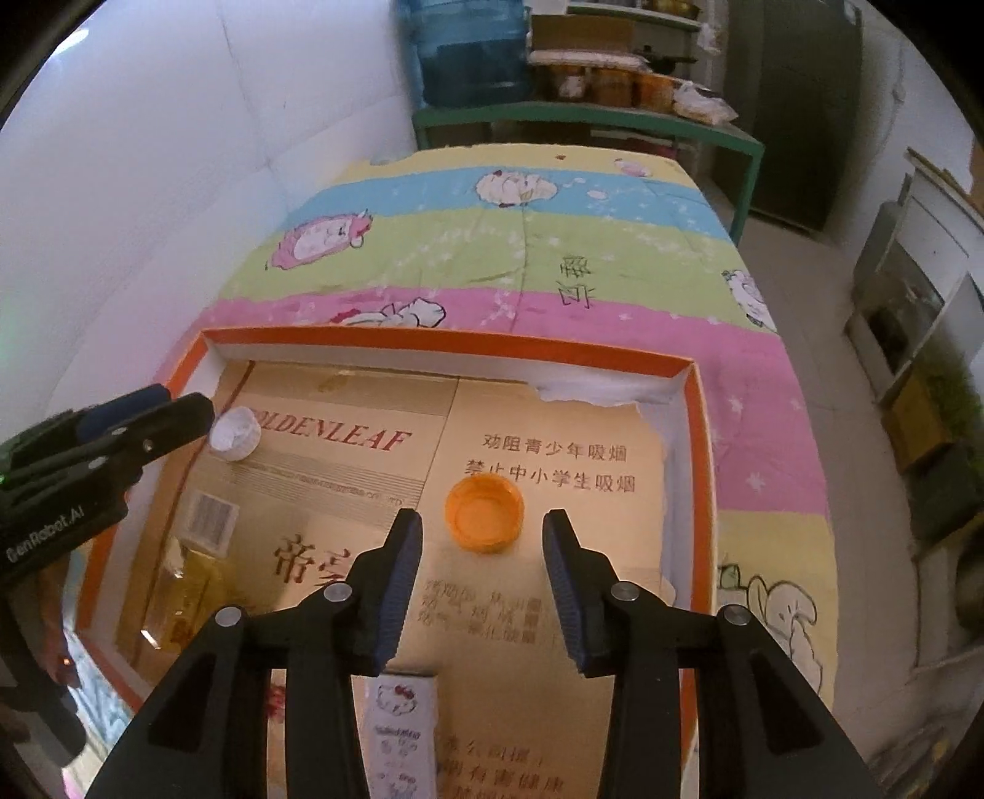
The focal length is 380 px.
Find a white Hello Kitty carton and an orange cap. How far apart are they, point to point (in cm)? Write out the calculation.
White Hello Kitty carton: pixel (400, 731), depth ≈ 9.8 cm
Orange cap: pixel (484, 512), depth ≈ 14.6 cm
Gap across the image ≈ 7.9 cm
Depth gap = 14.6 − 9.8 = 4.8 cm
Total distance = √(gap across the image² + depth gap²) = √(7.9² + 4.8²) = 9.2 cm
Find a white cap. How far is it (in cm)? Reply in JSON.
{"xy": [234, 433], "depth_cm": 17.6}
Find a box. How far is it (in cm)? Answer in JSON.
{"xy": [442, 341], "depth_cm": 17.8}
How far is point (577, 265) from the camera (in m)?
0.248
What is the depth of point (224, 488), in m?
0.167
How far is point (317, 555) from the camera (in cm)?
14.6
